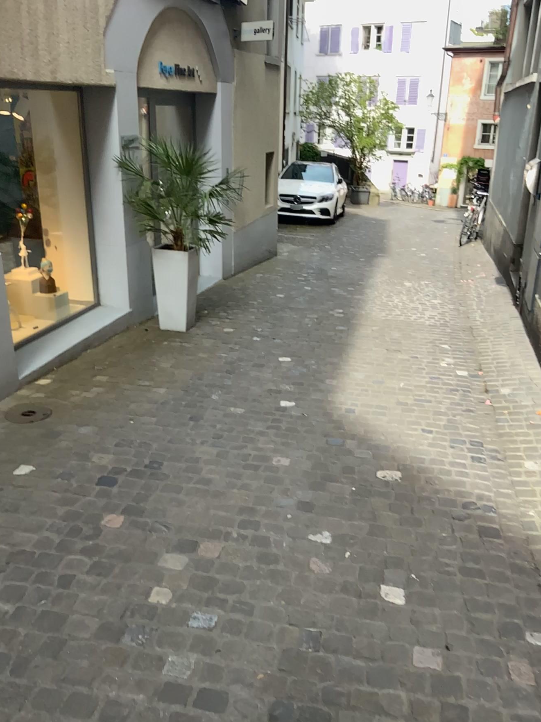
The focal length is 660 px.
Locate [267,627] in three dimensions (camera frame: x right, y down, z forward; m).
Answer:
(-0.01, 0.92, 2.27)

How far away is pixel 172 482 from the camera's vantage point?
3.18 m

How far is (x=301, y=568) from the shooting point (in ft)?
8.50

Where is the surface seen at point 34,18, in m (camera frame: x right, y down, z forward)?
(-1.39, -2.02, 3.87)

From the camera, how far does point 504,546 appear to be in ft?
9.14

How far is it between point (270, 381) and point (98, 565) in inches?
90.1

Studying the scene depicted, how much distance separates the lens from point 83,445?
3522mm

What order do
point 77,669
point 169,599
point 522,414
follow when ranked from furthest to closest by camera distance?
point 522,414, point 169,599, point 77,669

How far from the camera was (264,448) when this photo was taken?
3.60 meters

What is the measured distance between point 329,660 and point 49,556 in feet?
3.82

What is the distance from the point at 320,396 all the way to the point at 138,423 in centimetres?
124

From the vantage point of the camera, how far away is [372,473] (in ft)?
11.1

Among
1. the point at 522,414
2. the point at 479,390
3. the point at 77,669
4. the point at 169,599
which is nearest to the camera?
the point at 77,669

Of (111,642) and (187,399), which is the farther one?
(187,399)

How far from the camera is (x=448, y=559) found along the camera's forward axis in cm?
269

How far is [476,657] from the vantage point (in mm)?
2176

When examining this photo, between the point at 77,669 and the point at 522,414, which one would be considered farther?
the point at 522,414

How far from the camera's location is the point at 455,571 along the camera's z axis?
261cm

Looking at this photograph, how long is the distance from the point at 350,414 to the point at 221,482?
47.1 inches

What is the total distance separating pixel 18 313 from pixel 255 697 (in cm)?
285

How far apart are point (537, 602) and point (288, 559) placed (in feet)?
3.13

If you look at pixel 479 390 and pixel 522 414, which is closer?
pixel 522 414

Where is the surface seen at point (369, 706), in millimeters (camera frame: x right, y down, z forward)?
(294, 1029, 1959)
